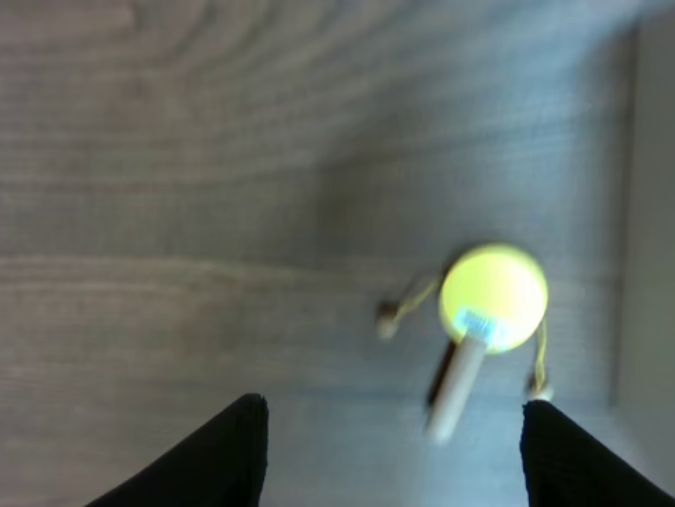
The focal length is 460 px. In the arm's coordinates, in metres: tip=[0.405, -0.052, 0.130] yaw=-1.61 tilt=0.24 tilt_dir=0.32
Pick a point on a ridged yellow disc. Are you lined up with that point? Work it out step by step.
Ridged yellow disc: pixel (495, 282)
Going straight down, the gripper lands at: (421, 260)
Gap right in the picture ~ 0.035 m
Gap up in the picture ~ -0.008 m
Picture right, in the arm's axes = (cos(yaw), sin(yaw)) = (cos(-1.61), sin(-1.61)) = (-0.039, -0.999)
Picture up, in the arm's axes = (-sin(yaw), cos(yaw)) = (0.999, -0.039)
Move = gap right * picture right + gap up * picture up = 0.035 * (-0.039, -0.999) + (-0.008) * (0.999, -0.039) = (-0.009, -0.035) m
New position = tip + move = (0.405, -0.052) + (-0.009, -0.035) = (0.396, -0.087) m
Distance to move = sqrt((-0.009)**2 + (-0.035)**2) = 0.036 m
Lined up (within 0.02 m)? 0.036 >= 0.02, so no
